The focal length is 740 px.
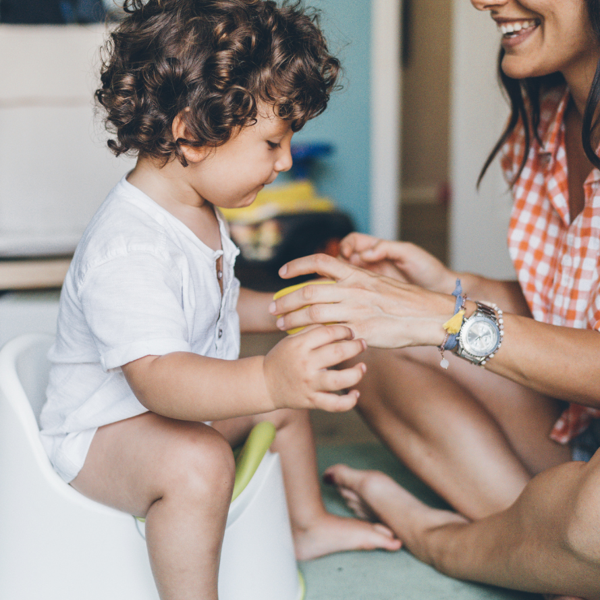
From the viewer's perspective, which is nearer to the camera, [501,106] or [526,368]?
[526,368]

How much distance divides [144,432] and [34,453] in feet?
0.46

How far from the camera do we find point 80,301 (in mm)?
829

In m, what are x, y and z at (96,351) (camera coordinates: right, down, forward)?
(-0.24, 0.06, 0.88)

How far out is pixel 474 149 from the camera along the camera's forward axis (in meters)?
2.43

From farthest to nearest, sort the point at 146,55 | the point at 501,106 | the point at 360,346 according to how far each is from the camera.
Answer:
the point at 501,106
the point at 146,55
the point at 360,346

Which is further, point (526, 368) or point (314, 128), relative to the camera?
point (314, 128)

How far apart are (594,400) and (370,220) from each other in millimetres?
2237

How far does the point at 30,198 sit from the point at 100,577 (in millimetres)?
1823

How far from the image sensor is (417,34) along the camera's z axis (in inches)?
190

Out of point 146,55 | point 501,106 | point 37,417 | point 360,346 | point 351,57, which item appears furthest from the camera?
point 351,57

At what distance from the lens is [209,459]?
798 millimetres

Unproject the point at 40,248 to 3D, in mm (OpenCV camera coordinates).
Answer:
(-751, -148, 2153)

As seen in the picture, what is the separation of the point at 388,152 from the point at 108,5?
119 cm

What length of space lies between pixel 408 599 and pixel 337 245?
1884 mm

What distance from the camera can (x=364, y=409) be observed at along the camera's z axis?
1.17 meters

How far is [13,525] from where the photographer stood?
2.92ft

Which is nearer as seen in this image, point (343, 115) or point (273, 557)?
point (273, 557)

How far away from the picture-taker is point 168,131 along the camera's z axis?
86 cm

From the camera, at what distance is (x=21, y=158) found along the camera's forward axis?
2.47 metres

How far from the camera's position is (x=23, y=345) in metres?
1.03

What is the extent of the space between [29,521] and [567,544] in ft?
2.00

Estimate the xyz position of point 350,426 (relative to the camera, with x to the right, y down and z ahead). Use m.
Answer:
(0.11, 0.28, 1.65)
